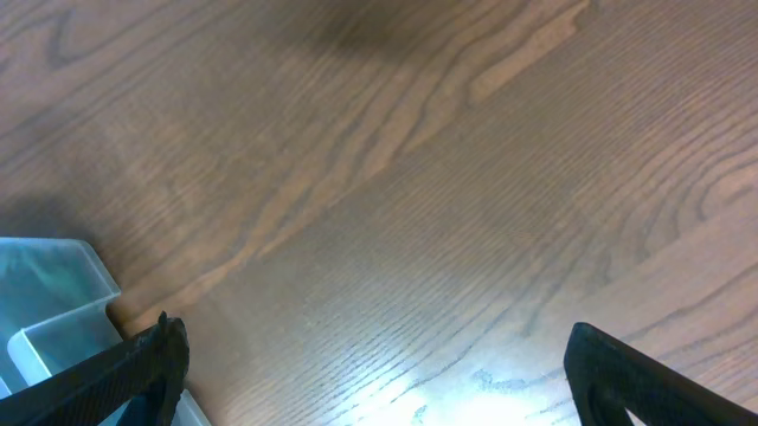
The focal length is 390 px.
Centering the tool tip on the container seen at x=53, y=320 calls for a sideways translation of 230 mm to the left.
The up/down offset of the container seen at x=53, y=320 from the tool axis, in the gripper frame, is 112 mm down.
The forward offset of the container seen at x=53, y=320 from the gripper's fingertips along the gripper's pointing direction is 141 mm.
